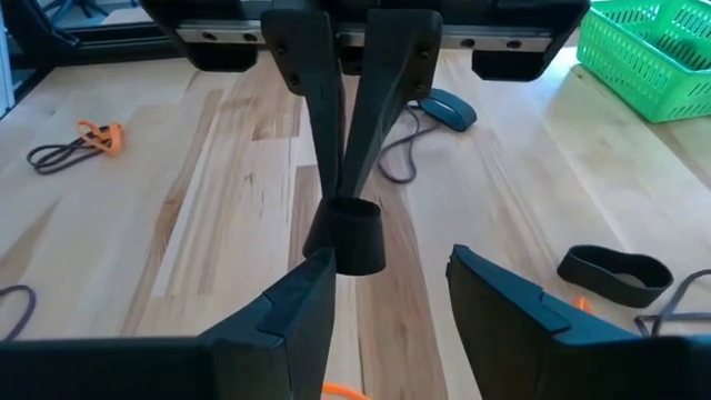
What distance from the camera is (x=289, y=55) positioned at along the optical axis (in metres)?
0.15

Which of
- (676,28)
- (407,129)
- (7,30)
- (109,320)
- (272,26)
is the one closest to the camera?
(272,26)

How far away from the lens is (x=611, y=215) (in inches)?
10.04

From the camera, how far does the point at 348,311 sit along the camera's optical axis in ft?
0.71

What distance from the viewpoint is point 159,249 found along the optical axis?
0.831 ft

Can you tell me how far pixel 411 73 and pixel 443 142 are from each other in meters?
0.16

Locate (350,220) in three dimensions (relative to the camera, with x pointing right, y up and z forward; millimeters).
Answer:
(-4, -6, 115)

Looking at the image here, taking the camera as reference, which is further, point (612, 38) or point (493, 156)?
point (612, 38)

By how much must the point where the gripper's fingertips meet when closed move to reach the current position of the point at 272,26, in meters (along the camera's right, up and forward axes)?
(-0.046, 0.087, 0.033)

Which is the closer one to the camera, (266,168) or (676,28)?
(266,168)

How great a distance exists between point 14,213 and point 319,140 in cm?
29.4

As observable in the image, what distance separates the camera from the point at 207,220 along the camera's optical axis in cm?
27.0

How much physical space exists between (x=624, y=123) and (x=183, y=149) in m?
0.40

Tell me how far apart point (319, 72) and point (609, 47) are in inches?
13.15

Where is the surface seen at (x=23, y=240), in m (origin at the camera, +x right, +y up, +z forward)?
(-0.250, -0.030, 0.264)

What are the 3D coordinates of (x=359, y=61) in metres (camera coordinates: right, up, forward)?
(-0.002, 0.066, 0.172)

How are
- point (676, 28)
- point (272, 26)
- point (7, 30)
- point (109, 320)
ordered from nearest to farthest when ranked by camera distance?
point (272, 26) → point (109, 320) → point (676, 28) → point (7, 30)

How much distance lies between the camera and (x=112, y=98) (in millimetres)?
394

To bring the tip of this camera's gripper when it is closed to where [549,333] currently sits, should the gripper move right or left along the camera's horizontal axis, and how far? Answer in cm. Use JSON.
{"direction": "right", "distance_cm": 2.0}

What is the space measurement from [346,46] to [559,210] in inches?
7.60

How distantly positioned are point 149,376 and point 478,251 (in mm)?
228

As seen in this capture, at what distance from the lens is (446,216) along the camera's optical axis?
26.2cm

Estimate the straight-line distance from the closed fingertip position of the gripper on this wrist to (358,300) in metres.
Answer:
0.12

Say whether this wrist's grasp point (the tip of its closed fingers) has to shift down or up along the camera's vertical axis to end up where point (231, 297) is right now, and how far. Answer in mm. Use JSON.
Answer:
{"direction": "down", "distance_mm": 42}

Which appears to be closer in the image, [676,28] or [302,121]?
[302,121]

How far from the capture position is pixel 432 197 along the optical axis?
275mm

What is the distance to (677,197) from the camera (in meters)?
0.26
